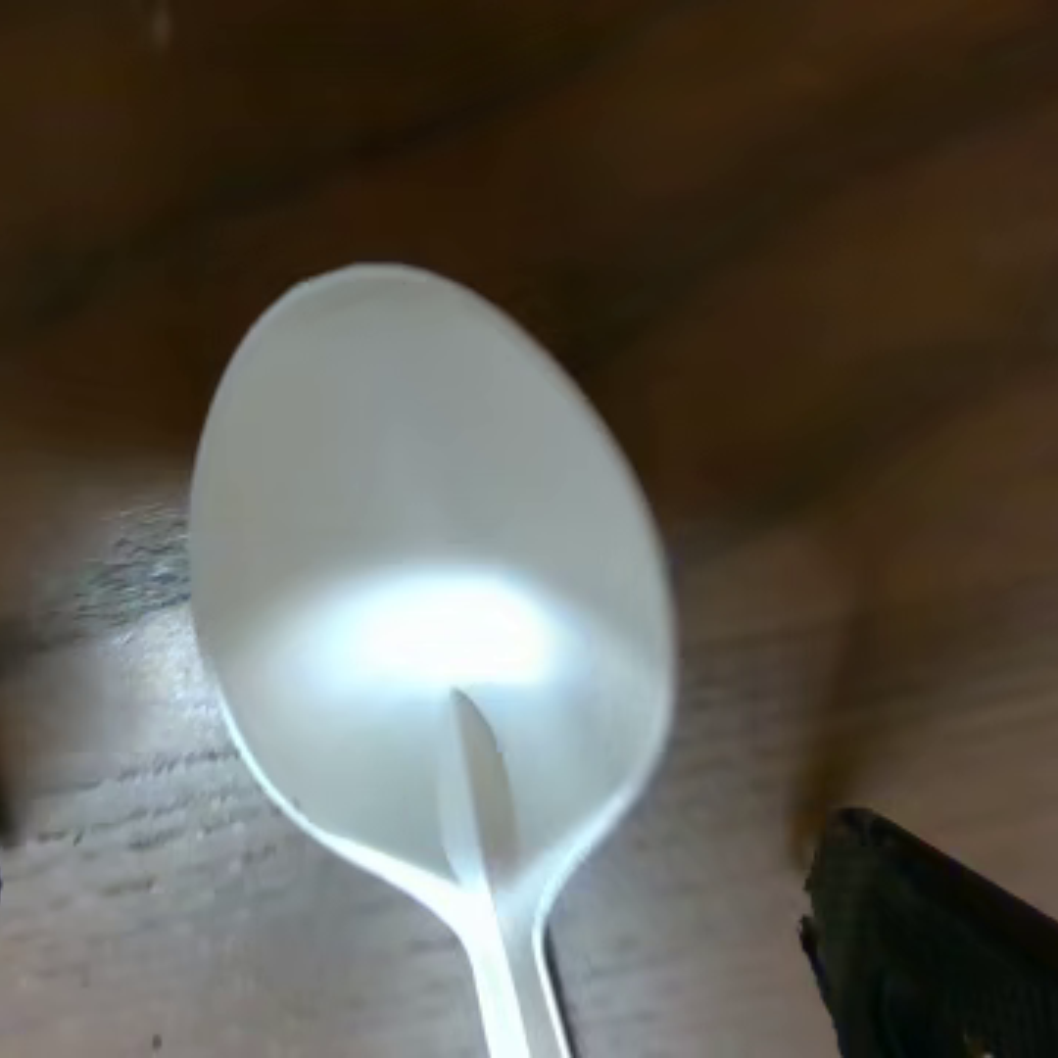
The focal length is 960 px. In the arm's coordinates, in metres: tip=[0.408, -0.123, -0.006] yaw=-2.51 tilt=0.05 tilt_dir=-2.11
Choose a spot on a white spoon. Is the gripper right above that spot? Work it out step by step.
White spoon: pixel (439, 636)
Where the gripper would land: (391, 875)
Offset right in the image ≈ 0.004 m
Offset up in the image ≈ 0.028 m
Image right, in the arm's axes = (cos(yaw), sin(yaw)) = (cos(-2.51), sin(-2.51)) = (-0.807, -0.590)
Image up, in the arm's axes = (-sin(yaw), cos(yaw)) = (0.590, -0.807)
Move = offset right * image right + offset up * image up = 0.004 * (-0.807, -0.590) + 0.028 * (0.590, -0.807) = (0.013, -0.025) m
Goal = tip + move = (0.408, -0.123) + (0.013, -0.025) = (0.421, -0.148) m
Length of the move = sqrt(0.013^2 + (-0.025)^2) = 0.028 m
Lined up (within 0.02 m)? 0.028 >= 0.02, so no
